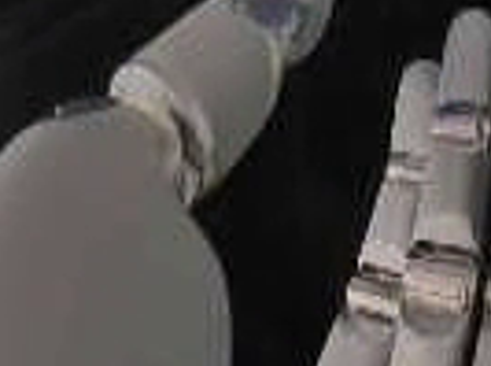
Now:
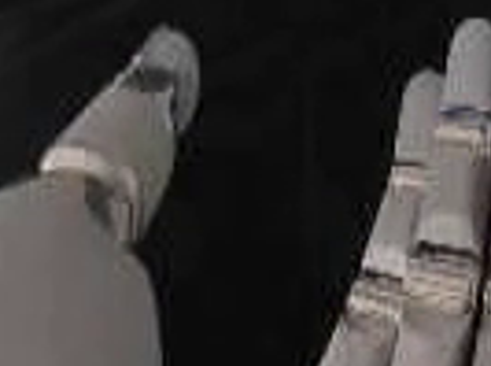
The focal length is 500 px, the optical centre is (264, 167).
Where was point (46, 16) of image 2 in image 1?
[29, 21]
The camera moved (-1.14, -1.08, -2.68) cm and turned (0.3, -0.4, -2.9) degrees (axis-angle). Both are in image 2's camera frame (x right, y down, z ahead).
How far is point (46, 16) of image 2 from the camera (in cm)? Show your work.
Same point in image 1: (29, 21)
Lens distortion: too large to triangulate
Depth ≈ 132.5 cm
